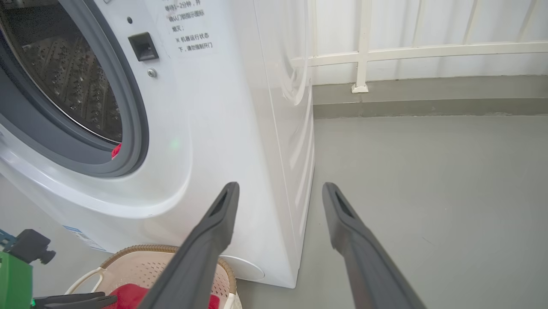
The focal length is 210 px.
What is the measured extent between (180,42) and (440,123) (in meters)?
0.914

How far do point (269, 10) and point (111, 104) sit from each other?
1.751 ft

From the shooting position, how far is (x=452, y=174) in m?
0.566

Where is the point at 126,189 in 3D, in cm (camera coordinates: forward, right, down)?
(32.8, -23.7, 5.9)

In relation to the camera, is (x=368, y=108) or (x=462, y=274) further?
(x=368, y=108)

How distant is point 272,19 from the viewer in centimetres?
19.7

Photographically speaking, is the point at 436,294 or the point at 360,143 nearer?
the point at 436,294

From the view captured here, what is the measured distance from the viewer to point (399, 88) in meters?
0.887

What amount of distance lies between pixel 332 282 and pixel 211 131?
0.392m

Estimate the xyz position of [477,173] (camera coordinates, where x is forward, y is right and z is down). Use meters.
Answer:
(0.553, 0.565, 0.057)

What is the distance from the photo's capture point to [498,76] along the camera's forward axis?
0.846m

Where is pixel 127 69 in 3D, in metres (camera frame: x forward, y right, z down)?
(0.193, -0.140, -0.080)

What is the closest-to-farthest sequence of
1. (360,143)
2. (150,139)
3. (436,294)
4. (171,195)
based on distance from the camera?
(150,139) < (171,195) < (436,294) < (360,143)

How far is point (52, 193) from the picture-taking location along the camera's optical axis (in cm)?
36.8

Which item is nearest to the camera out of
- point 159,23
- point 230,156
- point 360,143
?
point 159,23

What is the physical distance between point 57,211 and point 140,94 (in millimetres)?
432

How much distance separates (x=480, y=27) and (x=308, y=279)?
42.03 inches

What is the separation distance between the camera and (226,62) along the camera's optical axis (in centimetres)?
14.6

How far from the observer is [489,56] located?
0.812m

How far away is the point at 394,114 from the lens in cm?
84.0

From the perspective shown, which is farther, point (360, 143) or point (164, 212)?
point (360, 143)

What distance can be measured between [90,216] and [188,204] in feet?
0.888

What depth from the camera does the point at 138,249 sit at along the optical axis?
1.263ft
